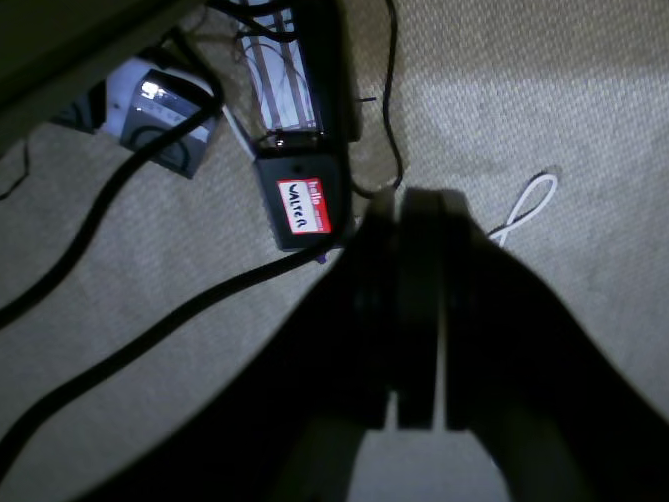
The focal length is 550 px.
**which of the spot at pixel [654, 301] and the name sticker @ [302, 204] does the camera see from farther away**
the spot at pixel [654, 301]

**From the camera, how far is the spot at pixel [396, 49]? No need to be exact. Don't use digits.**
six hundred fifty-three millimetres

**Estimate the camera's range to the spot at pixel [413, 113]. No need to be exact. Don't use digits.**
six hundred ninety-three millimetres

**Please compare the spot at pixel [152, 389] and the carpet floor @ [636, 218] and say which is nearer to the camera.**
the carpet floor @ [636, 218]

